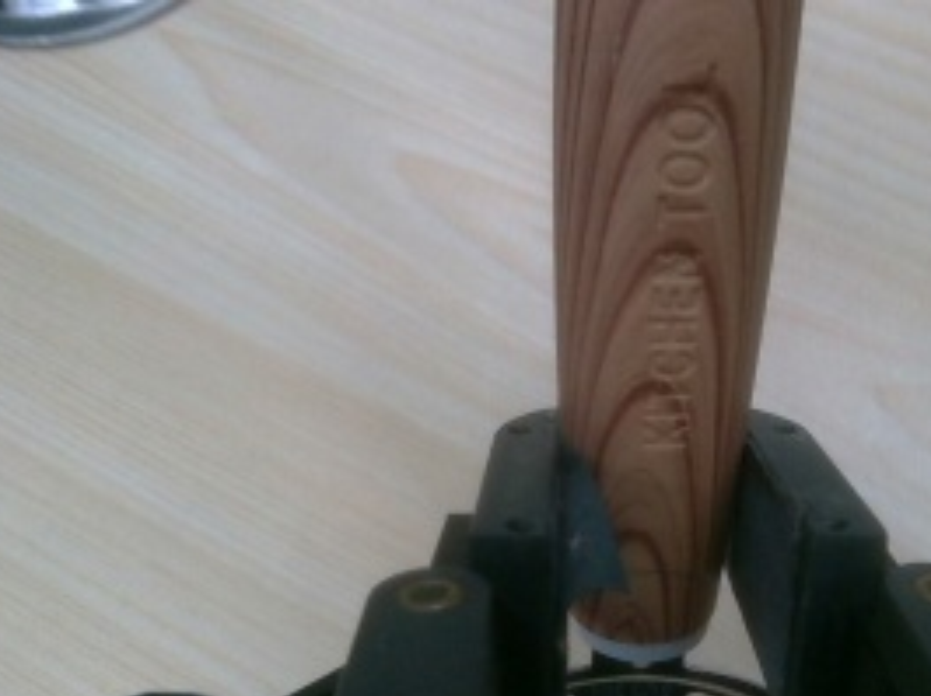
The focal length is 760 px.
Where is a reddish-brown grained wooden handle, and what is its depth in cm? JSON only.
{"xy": [677, 299], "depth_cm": 8.2}
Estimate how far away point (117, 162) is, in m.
0.220
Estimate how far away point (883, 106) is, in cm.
21.1
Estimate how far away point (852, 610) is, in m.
0.076
